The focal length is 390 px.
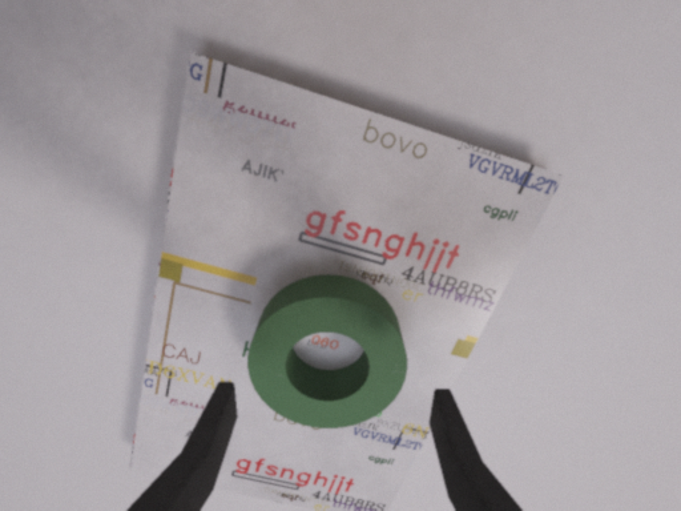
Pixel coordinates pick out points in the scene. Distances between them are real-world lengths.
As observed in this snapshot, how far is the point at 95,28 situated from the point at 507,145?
15.2cm

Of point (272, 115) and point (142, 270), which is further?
point (142, 270)

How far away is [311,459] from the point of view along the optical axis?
0.632ft

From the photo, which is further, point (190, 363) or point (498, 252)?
point (190, 363)

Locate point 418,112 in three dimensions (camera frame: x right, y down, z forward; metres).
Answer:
(0.029, -0.052, 0.143)

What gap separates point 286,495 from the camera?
203mm

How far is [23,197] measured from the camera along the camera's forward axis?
0.156 meters

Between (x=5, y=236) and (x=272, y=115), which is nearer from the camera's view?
(x=272, y=115)

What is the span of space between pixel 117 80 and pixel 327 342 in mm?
127

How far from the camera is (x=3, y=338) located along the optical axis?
181 millimetres

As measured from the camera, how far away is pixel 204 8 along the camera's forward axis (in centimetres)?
13.1

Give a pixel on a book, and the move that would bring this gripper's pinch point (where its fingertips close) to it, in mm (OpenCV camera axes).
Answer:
(291, 220), offset (-16, -60, 23)

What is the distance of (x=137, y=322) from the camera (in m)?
0.178

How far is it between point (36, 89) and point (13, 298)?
92 millimetres

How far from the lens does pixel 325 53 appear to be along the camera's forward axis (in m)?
0.136

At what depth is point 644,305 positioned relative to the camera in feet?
0.570

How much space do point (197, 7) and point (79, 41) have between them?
44 mm

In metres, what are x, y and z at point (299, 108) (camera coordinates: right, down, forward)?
(-0.014, -0.049, 0.131)
